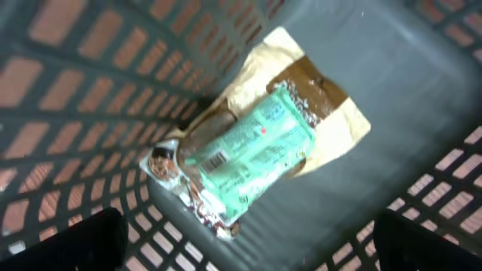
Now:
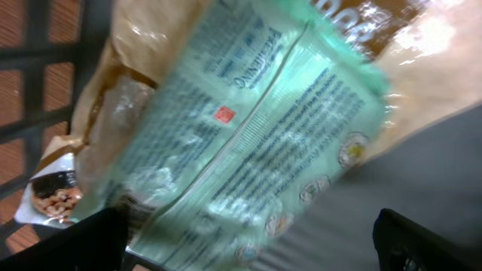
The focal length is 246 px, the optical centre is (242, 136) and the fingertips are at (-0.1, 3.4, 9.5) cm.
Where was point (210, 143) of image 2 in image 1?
[258, 138]
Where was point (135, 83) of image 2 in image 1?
[232, 114]
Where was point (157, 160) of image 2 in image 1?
[238, 140]
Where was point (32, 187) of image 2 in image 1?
[152, 150]
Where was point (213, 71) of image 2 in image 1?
[264, 116]
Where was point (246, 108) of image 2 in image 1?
[272, 130]
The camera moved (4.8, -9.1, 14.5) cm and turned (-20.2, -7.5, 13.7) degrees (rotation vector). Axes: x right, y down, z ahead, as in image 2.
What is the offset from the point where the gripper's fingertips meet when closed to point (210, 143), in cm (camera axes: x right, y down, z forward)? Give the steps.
Same point in image 1: (258, 138)
Lens distortion: small
Corrected for the turn = (258, 138) rotated by (20.2, 7.5, -13.7) degrees = (282, 39)
Disparity in y = 39 - 143 = -104 px
Pixels from centre = 39 - 136 = -97 px
Depth = (focal length * move down - pixels from centre * move ahead) / disparity = (246 * (-9.1) - (-97) * 14.5) / (-104) = (-2238.6 - (-1406.5)) / (-104) = -832.1 / (-104) = 8.0 cm
Right of the camera = (x - centre x) * depth / focal length = (210 - 242) * 8.0 / 246 = -1.0 cm
Down from the camera = (y - centre y) * depth / focal length = (143 - 136) * 8.0 / 246 = 0.2 cm
From the fingertips = (right, down, depth) - fingertips = (-1.0, 0.2, 8.0) - (-0.1, 3.4, 9.5) = (-0.9, -3.2, -1.5) cm
Between the fingers? no
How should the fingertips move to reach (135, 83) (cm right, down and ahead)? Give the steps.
Same point in image 1: (232, 114)
Lens distortion: small
Corrected for the turn = (232, 114) rotated by (20.2, 7.5, -13.7) degrees = (248, 20)
Disparity in x = 248 - 135 = 113 px
Pixels from centre = 248 - 242 = 6 px
Depth = (focal length * move right - pixels from centre * move ahead) / disparity = (246 * 4.8 - 6 * 14.5) / 113 = (1180.8 - 87) / 113 = 1093.8 / 113 = 9.7 cm
Right of the camera = (x - centre x) * depth / focal length = (135 - 242) * 9.7 / 246 = -4.2 cm
Down from the camera = (y - centre y) * depth / focal length = (83 - 136) * 9.7 / 246 = -2.1 cm
From the fingertips = (right, down, depth) - fingertips = (-4.2, -2.1, 9.7) - (-0.1, 3.4, 9.5) = (-4.1, -5.5, 0.2) cm
Between the fingers? no
